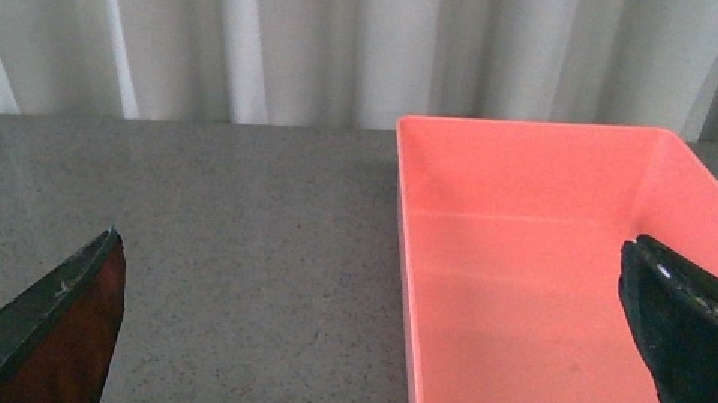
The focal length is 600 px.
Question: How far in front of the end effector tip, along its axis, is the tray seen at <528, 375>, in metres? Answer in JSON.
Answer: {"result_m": 0.193}

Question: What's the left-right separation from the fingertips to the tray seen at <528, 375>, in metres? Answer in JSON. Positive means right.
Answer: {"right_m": 0.142}

